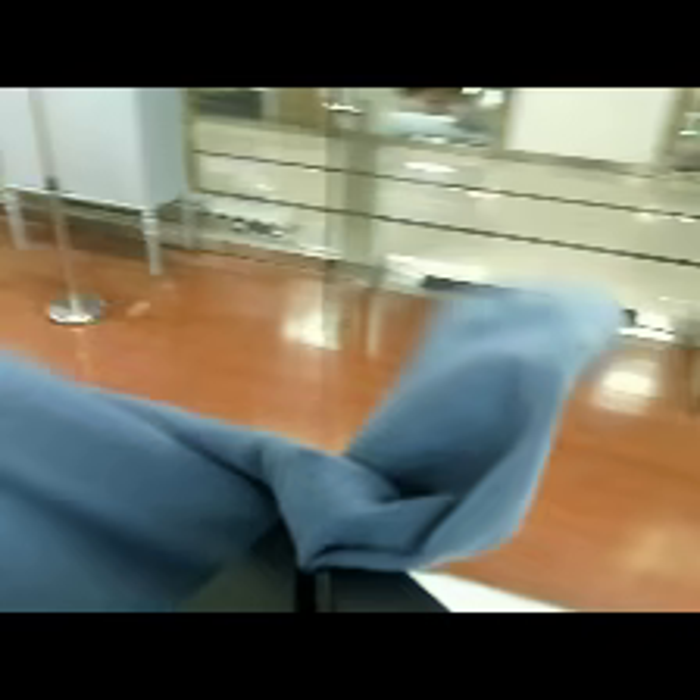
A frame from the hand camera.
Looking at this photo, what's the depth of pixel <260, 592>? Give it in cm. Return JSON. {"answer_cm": 13.9}
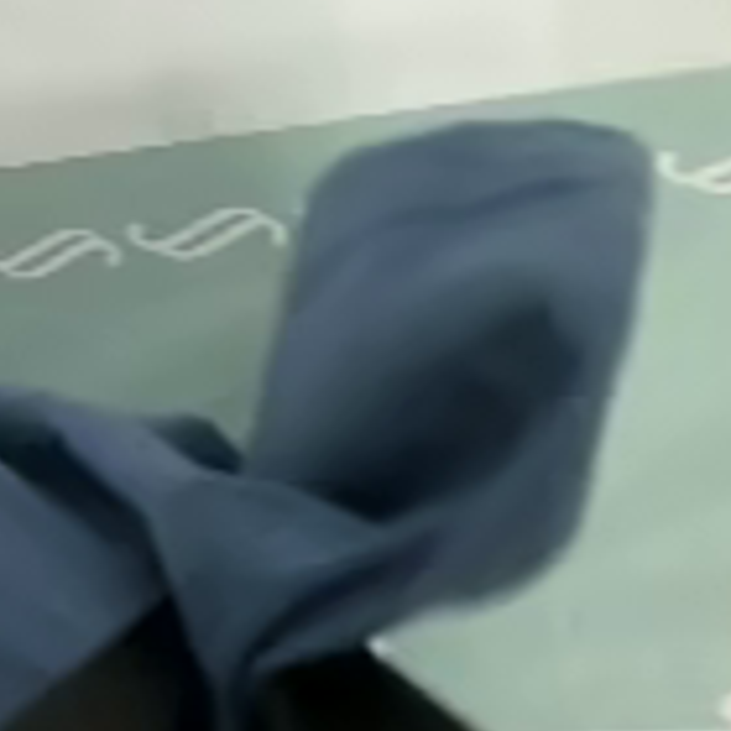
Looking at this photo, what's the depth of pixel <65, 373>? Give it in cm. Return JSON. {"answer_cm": 26.4}
